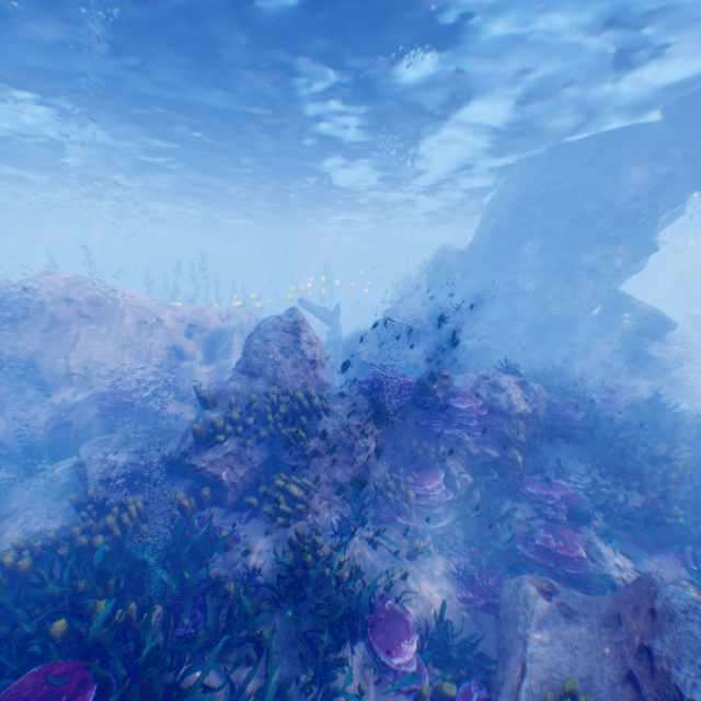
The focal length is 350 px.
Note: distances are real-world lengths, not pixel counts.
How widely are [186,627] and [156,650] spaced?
88cm

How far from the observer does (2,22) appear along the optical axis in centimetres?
1013

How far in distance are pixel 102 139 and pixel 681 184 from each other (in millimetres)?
27880

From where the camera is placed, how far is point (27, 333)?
12266mm

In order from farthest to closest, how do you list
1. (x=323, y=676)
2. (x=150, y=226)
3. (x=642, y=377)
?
(x=150, y=226) → (x=642, y=377) → (x=323, y=676)

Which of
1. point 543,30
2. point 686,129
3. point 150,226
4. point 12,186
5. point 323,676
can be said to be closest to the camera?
point 323,676

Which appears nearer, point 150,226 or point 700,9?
point 700,9

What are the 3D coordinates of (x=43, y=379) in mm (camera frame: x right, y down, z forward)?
(-10779, 1018, 12297)

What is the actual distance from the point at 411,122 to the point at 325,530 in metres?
16.7

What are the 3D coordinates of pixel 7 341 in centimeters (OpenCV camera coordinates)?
(-1177, -32, 1202)

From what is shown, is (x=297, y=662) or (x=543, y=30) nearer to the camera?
(x=297, y=662)

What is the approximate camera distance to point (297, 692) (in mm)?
4871

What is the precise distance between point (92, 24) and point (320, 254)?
4411cm

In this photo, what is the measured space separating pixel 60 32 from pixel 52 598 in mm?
14834

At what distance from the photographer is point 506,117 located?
15.2 m

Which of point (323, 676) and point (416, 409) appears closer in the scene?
point (323, 676)

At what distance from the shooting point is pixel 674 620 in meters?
3.82

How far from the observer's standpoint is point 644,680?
384cm

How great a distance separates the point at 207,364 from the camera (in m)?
14.1

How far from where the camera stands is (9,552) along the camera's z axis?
228 inches

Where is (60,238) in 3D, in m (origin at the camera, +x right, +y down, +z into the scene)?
(-53.78, -20.84, 65.06)

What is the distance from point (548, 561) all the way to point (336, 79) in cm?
1557

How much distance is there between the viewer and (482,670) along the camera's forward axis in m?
5.29
